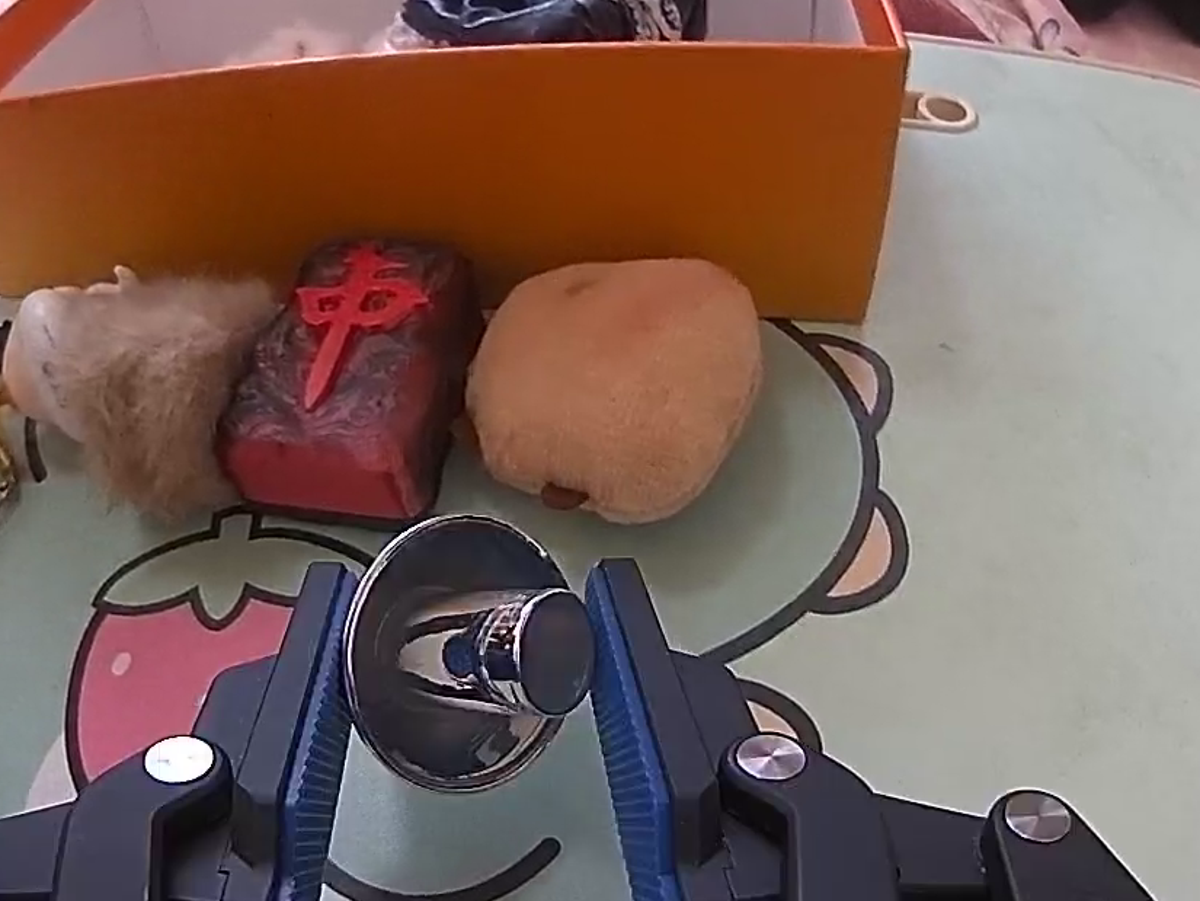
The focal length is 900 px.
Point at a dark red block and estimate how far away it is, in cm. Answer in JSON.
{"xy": [345, 409], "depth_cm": 15.5}
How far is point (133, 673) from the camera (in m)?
0.15
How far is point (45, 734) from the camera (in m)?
0.14
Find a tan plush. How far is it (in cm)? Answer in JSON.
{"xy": [613, 376], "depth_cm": 14.7}
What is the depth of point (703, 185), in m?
0.17
